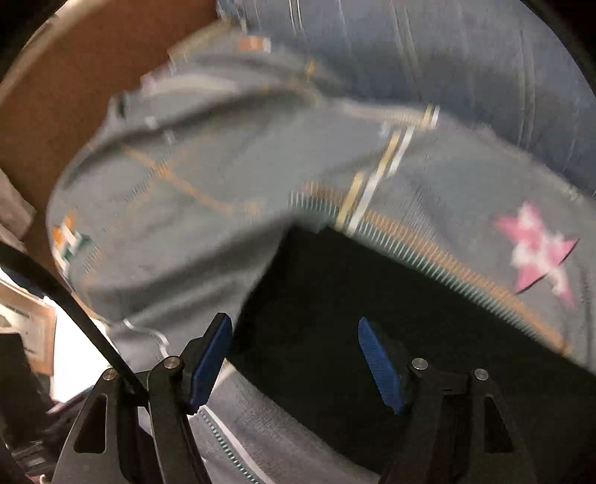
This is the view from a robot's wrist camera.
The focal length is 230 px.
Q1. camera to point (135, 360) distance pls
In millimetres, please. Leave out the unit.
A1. 186

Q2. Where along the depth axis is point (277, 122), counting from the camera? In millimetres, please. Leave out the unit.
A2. 251

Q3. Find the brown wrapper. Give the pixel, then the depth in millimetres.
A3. Not in frame.

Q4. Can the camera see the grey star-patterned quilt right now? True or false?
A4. True.

